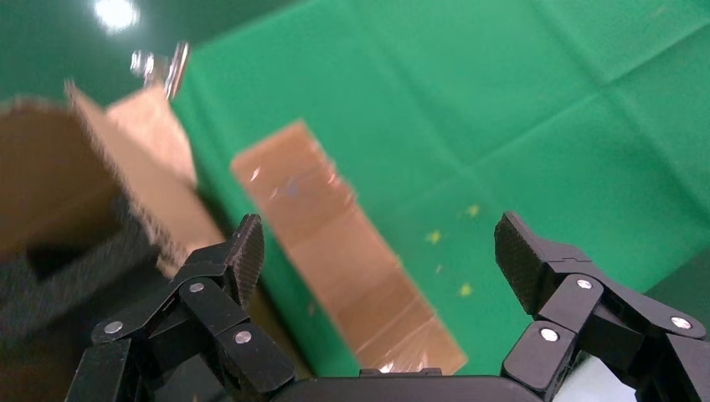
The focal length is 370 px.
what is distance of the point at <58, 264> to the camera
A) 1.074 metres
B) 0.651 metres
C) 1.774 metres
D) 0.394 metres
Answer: D
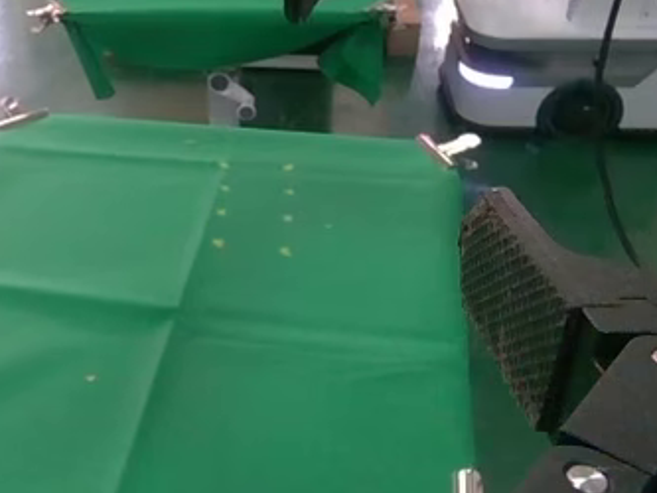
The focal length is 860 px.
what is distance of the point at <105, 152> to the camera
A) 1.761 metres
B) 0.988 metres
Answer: B
